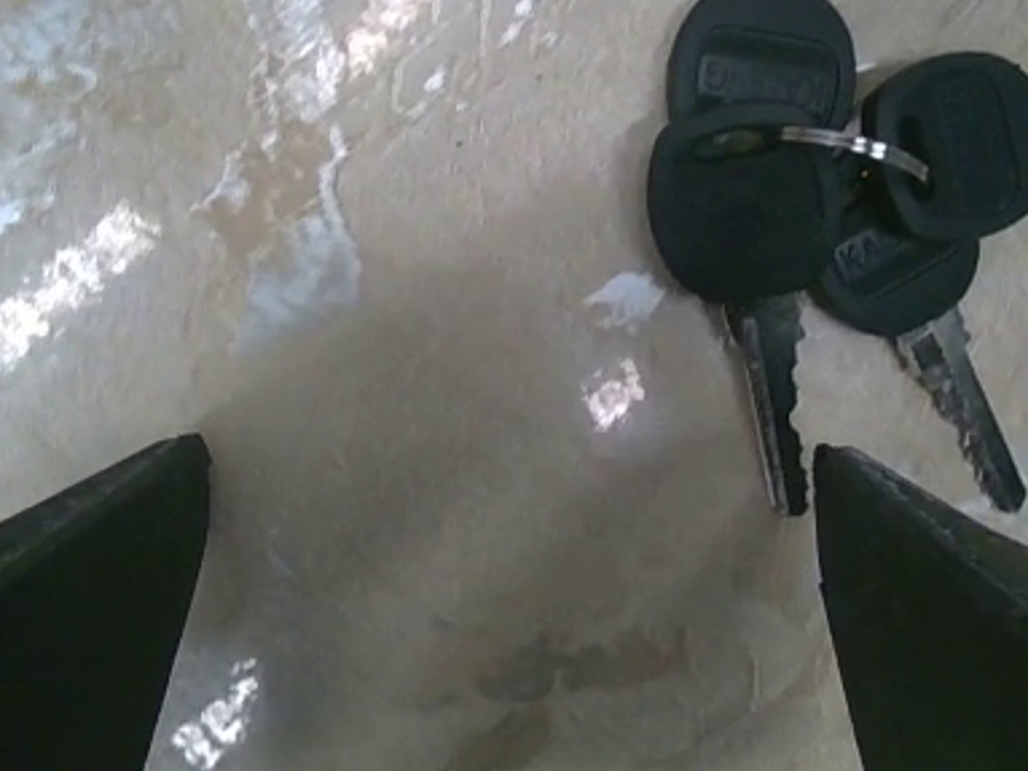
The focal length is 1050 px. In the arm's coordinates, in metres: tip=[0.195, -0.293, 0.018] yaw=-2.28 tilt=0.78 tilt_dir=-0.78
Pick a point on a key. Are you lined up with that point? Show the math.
Key: pixel (967, 111)
Going straight down, the gripper lands at: (505, 461)
Offset right in the picture ≈ 0.066 m
Offset up in the picture ≈ 0.051 m
Picture right, in the arm's axes = (cos(yaw), sin(yaw)) = (cos(-2.28), sin(-2.28)) = (-0.651, -0.759)
Picture up, in the arm's axes = (-sin(yaw), cos(yaw)) = (0.759, -0.651)
Move = offset right · picture right + offset up · picture up = 0.066 · (-0.651, -0.759) + 0.051 · (0.759, -0.651) = (-0.004, -0.083) m
Target = tip + move = (0.195, -0.293) + (-0.004, -0.083) = (0.191, -0.376) m
Distance to move = √((-0.004)² + (-0.083)²) = 0.083 m
Lined up (within 0.02 m)? 0.083 ≥ 0.02, so no
